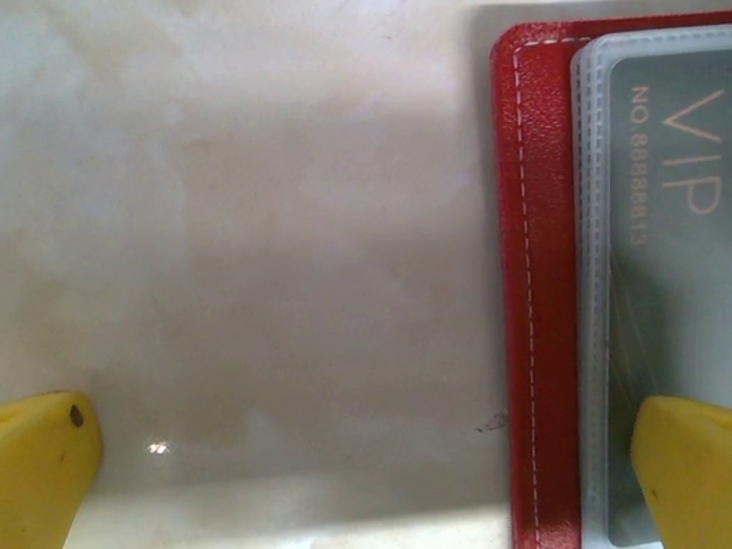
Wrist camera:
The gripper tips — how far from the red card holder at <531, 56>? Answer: ~2.6 inches
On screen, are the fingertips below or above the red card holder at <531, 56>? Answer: below
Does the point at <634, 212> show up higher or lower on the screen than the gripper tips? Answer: higher
